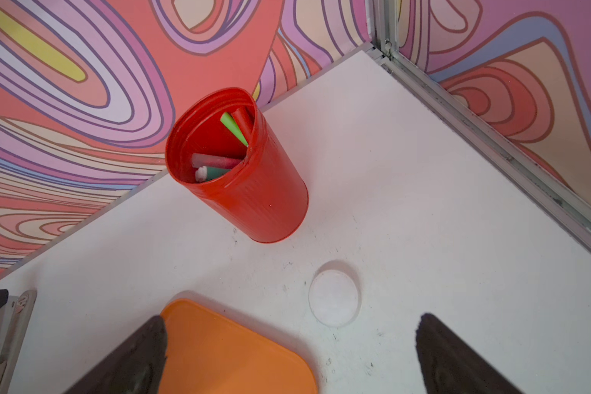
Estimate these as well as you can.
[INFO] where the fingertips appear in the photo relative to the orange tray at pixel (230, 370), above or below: above
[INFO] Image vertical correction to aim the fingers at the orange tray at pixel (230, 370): down
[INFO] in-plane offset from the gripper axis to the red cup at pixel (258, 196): 0.04 metres left, then 0.04 metres down
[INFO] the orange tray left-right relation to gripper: left
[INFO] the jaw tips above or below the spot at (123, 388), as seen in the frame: above
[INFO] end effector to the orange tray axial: 0.11 metres
